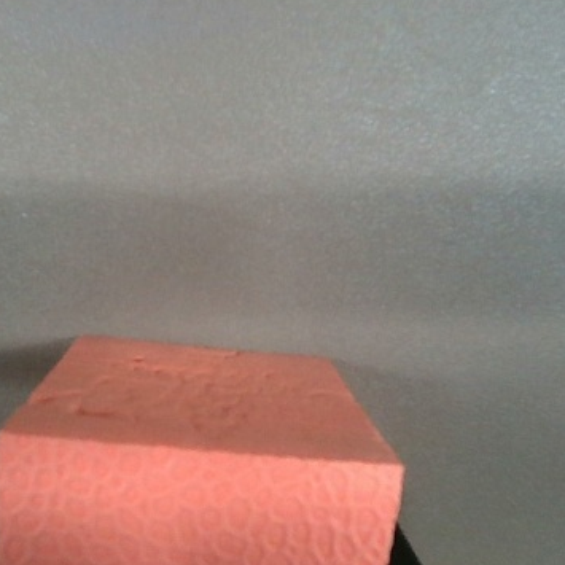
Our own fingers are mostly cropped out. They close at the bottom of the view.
my fingertips and the orange block @ (196, 510): how far apart?
=> about 8.2cm
